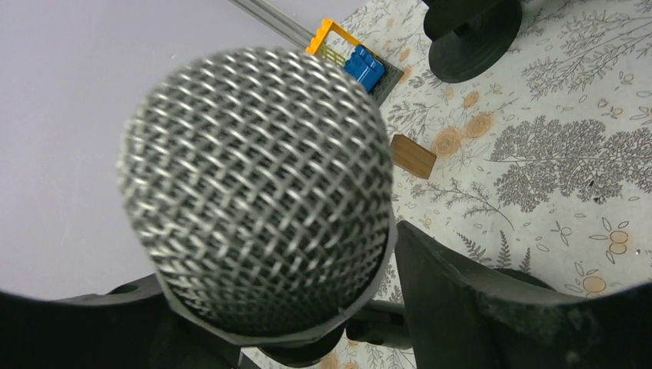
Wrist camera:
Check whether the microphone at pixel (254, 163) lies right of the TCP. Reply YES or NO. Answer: NO.
